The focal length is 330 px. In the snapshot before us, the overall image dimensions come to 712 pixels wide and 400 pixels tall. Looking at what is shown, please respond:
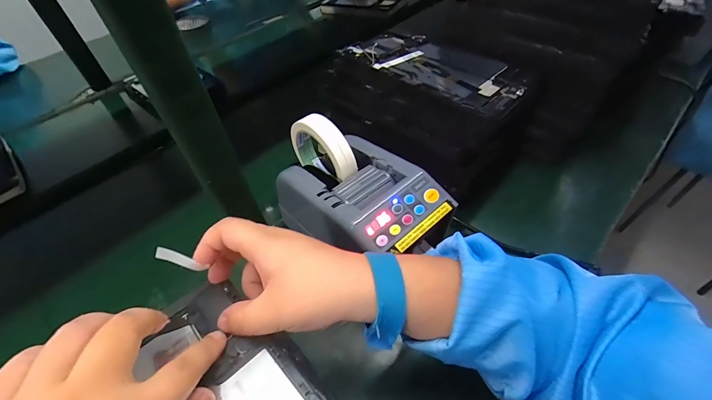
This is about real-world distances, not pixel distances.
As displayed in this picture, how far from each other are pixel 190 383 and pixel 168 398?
1.4cm

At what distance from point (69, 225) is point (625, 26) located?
2.668 feet

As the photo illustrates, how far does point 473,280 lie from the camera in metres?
0.207

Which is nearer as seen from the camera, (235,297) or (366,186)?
(235,297)

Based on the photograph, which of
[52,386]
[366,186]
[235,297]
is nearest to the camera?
[52,386]

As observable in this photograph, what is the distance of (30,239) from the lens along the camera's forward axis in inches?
19.04

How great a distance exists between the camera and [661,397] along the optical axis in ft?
0.588

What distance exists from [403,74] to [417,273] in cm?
29.0

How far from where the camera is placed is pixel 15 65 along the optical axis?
0.959 m

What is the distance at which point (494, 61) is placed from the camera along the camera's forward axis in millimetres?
464

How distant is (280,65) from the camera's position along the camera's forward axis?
1.219 meters

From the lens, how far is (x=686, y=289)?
129.4cm

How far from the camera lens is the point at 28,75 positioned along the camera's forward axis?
1037 millimetres

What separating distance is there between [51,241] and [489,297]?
610 millimetres

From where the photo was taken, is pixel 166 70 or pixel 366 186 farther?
pixel 366 186

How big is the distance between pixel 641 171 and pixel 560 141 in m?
0.139

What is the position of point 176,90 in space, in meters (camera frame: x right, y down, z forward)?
(-0.158, -0.097, 0.291)

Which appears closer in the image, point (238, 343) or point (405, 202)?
point (238, 343)

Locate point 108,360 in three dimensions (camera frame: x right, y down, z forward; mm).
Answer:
(-117, 76, 155)

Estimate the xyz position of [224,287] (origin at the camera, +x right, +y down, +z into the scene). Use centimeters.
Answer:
(-9.8, 6.6, 24.5)

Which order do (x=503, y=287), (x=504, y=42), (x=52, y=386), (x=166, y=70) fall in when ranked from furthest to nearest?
(x=504, y=42) > (x=166, y=70) > (x=503, y=287) > (x=52, y=386)

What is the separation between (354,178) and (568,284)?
21.4cm

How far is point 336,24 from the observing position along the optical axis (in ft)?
3.707
